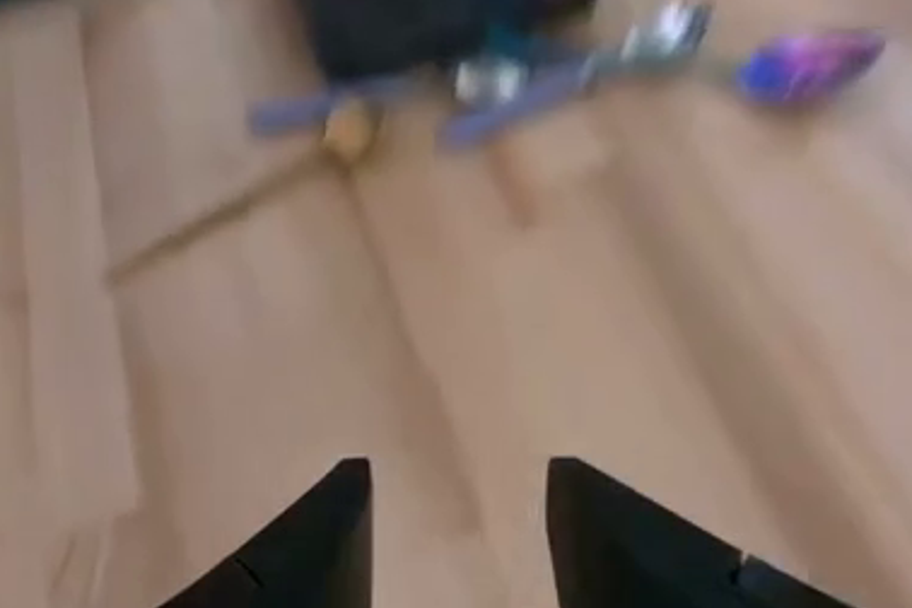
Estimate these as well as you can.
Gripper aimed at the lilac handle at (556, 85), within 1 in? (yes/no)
no
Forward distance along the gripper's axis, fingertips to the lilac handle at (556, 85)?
Looking down the gripper's axis, the fingertips are behind the lilac handle at (556, 85) by 14.7 in.
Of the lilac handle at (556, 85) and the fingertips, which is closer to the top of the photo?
The lilac handle at (556, 85) is nearer the top of the photo than the fingertips.
